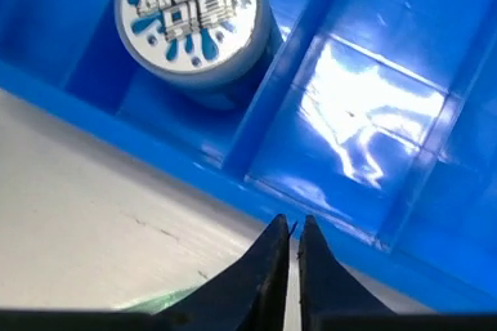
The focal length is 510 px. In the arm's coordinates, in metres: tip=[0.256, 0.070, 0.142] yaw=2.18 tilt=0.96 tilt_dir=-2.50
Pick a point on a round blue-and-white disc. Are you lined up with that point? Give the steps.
Round blue-and-white disc: pixel (189, 19)
Where the gripper would land if it went straight down: (314, 217)
Gap right in the image ≈ -0.049 m
Gap up in the image ≈ 0.083 m
Image right, in the arm's axes = (cos(yaw), sin(yaw)) = (cos(2.18), sin(2.18)) = (-0.572, 0.820)
Image up, in the arm's axes = (-sin(yaw), cos(yaw)) = (-0.820, -0.572)
Move = gap right · image right + gap up · image up = -0.049 · (-0.572, 0.820) + 0.083 · (-0.820, -0.572) = (-0.040, -0.088) m
Target = tip + move = (0.256, 0.070) + (-0.040, -0.088) = (0.216, -0.018) m
Length of the move = √((-0.040)² + (-0.088)²) = 0.097 m
Lined up (within 0.02 m)? 0.097 ≥ 0.02, so no
